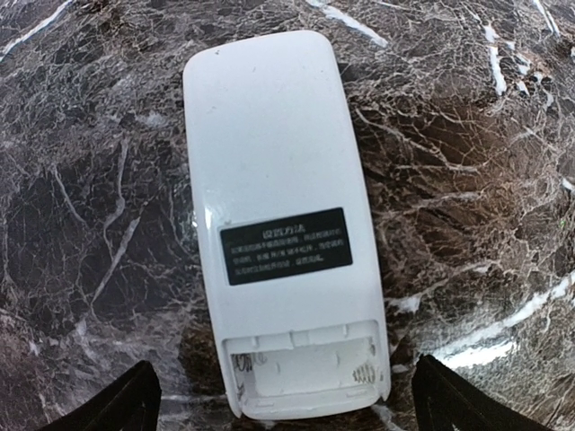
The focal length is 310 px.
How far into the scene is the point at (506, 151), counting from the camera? Estimated at 0.100 m.
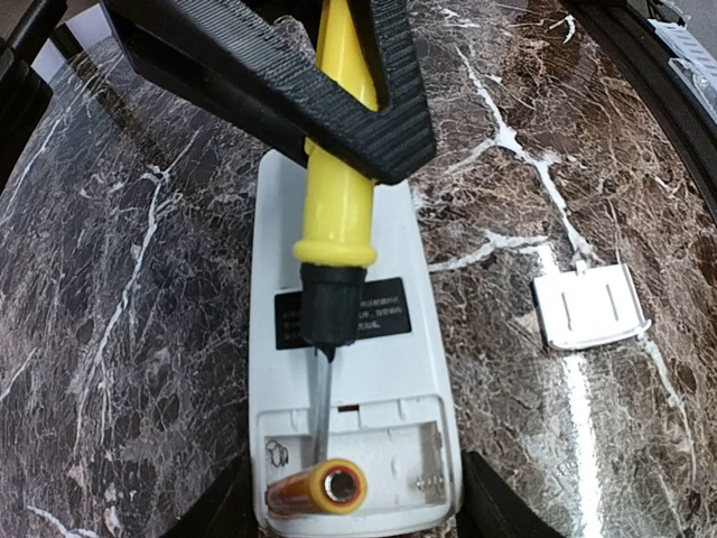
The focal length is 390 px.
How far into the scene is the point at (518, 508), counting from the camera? Estimated at 0.062 m.
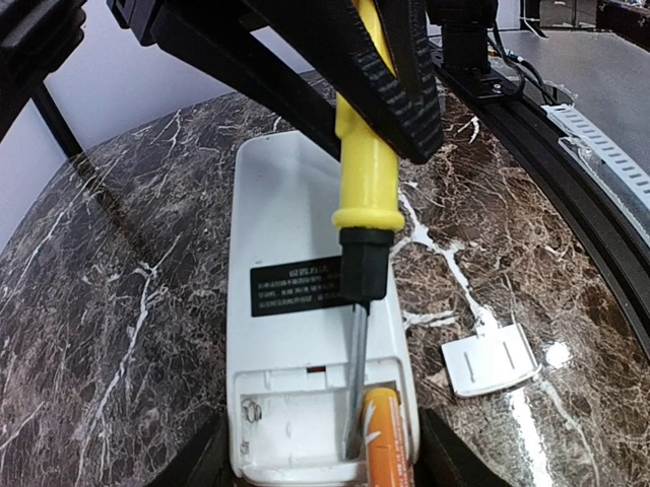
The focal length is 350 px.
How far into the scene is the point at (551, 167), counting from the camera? Estimated at 0.249 m.
